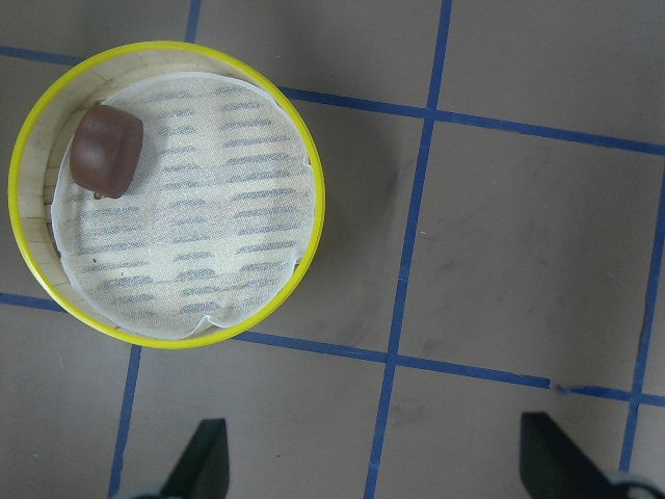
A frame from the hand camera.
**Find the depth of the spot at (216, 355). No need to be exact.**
0.46 m

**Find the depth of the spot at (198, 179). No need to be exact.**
0.41 m

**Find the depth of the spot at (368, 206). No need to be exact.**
0.46 m

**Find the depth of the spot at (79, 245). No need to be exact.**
0.40 m

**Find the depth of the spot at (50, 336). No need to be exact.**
0.46 m

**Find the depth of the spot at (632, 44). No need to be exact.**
0.46 m

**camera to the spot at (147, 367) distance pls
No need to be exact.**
0.46 m

